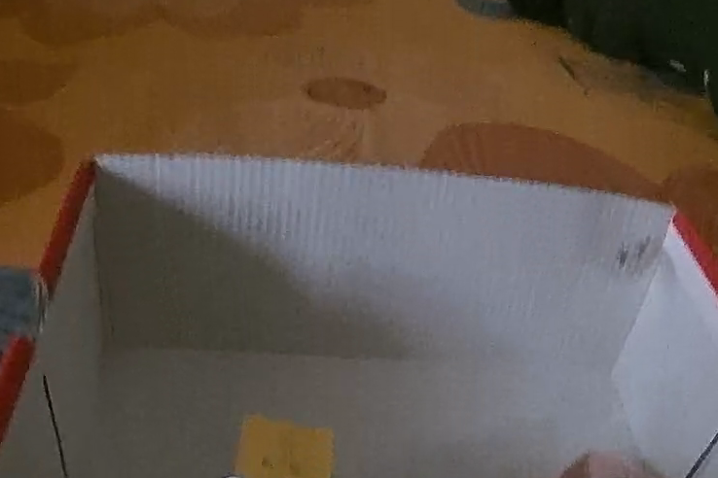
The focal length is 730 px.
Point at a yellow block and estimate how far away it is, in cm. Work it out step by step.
Position in the image: (287, 460)
Endpoints: (236, 457), (331, 474)
Size in the image = √((331 - 236)² + (474 - 457)²) = 97 px
Actual size ≈ 3.0 cm
Depth = focal length · actual size / size in the image = 730 · 3.0 / 97 = 22.6 cm
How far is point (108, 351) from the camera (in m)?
0.36
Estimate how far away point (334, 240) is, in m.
0.32
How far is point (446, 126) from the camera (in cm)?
58.2
